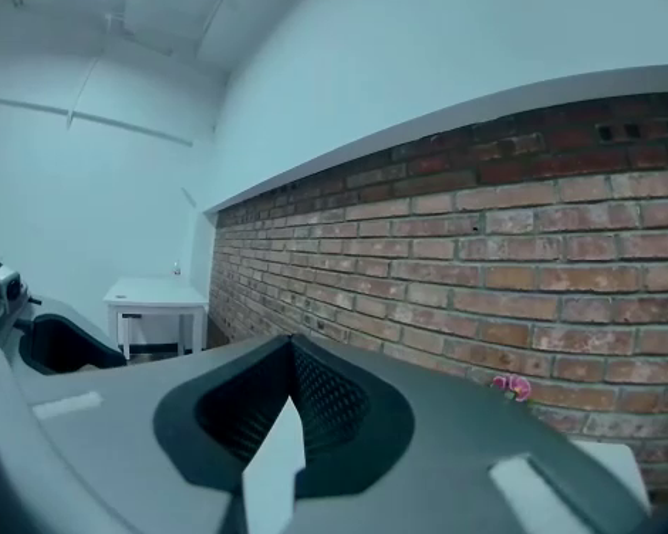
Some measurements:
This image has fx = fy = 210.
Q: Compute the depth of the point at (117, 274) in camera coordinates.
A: around 131.6 cm
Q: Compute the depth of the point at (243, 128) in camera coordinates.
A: around 114.1 cm
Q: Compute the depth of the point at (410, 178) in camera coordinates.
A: around 57.9 cm
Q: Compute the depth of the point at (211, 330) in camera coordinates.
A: around 178.8 cm
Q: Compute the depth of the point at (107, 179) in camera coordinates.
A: around 113.1 cm
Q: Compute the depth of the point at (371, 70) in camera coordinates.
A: around 48.0 cm
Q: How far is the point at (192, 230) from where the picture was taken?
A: around 173.2 cm
